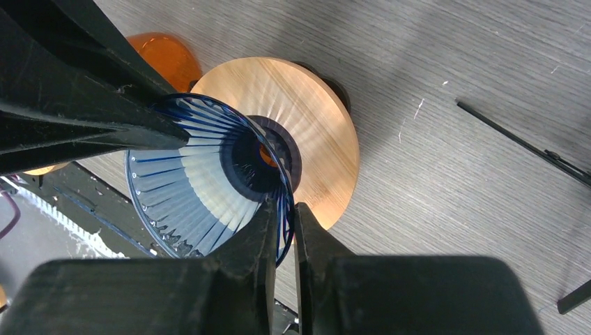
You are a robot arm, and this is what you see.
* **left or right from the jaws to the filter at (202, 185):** left
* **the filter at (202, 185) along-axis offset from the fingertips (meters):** 0.03
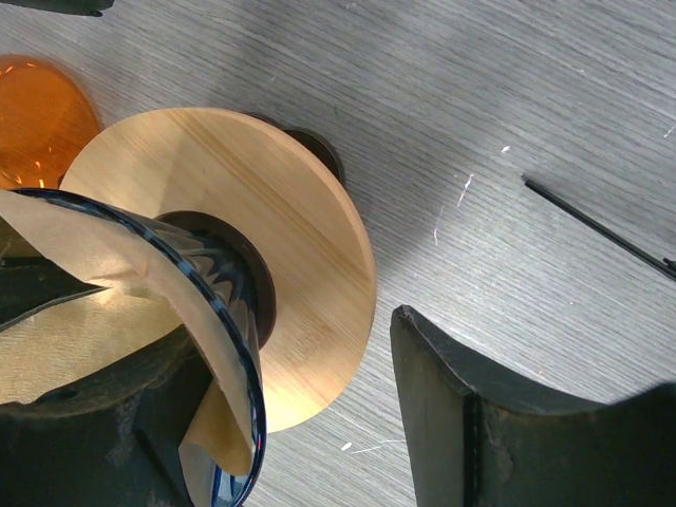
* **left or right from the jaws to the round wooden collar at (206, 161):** left
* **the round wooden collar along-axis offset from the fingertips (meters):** 0.03
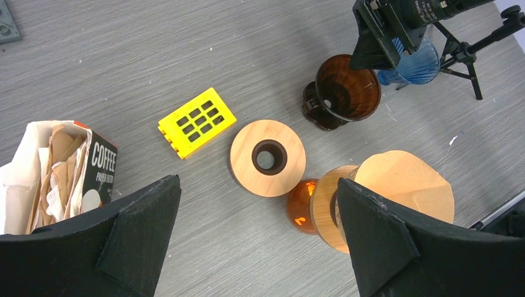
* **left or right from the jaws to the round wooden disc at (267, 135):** right
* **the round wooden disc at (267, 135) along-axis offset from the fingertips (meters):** 0.20
